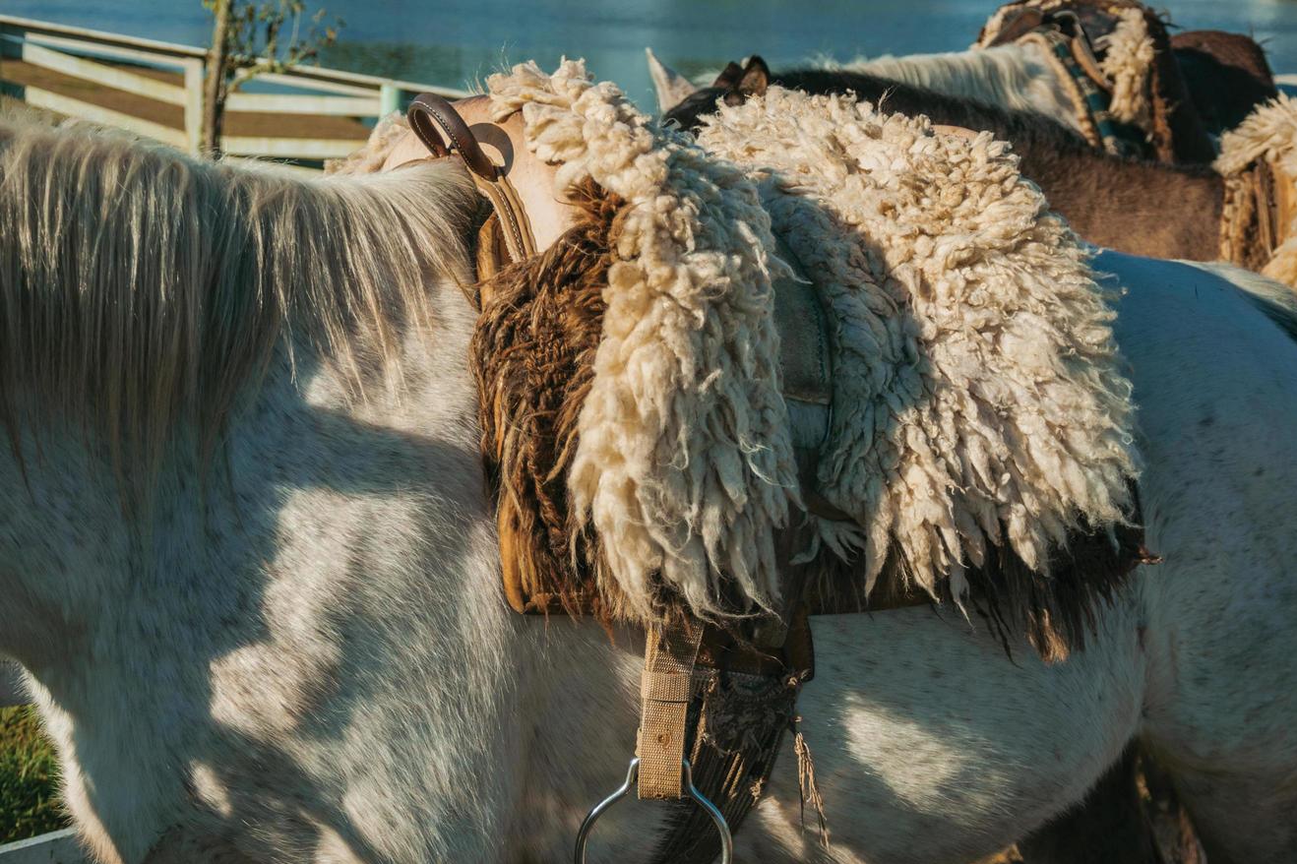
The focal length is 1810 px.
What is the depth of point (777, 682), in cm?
161.9
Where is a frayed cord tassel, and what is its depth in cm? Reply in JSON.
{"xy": [809, 785], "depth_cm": 163.5}
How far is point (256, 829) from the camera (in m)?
1.50
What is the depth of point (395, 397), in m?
1.52
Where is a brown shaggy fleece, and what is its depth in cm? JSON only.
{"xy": [541, 453], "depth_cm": 150.8}
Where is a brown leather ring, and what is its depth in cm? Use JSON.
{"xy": [453, 129], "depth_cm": 160.2}
